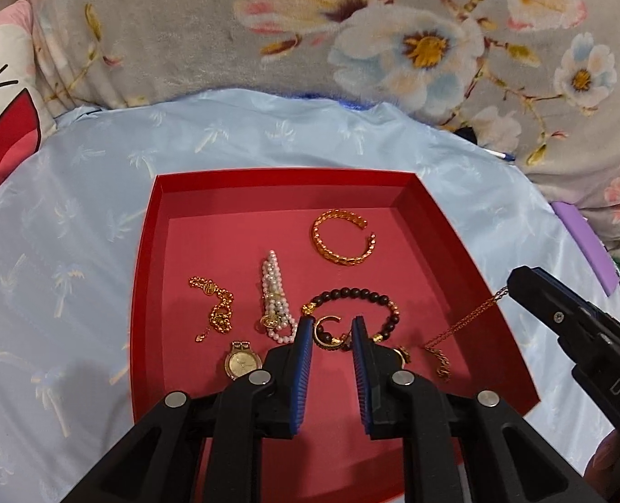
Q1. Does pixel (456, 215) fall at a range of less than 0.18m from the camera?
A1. No.

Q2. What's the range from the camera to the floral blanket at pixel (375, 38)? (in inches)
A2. 11.2in.

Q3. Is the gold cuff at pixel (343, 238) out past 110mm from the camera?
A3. Yes.

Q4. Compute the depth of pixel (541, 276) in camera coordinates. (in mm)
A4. 104mm.

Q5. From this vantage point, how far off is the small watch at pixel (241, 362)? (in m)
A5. 0.152m.

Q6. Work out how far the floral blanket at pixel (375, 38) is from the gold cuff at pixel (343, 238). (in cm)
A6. 27.7cm.

